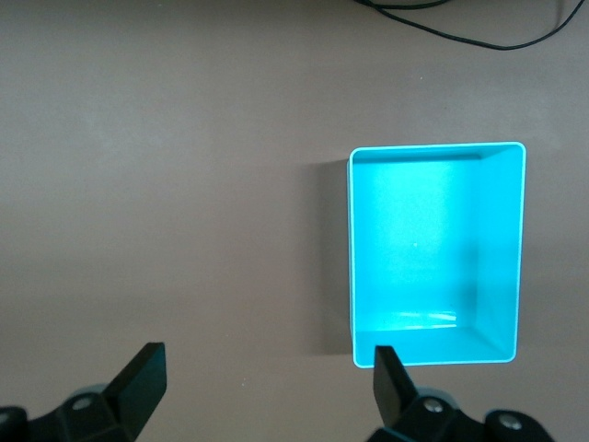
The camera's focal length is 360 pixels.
**What's farther from the viewpoint: the spot at x=455, y=428 or the spot at x=523, y=403?
A) the spot at x=455, y=428 B) the spot at x=523, y=403**
B)

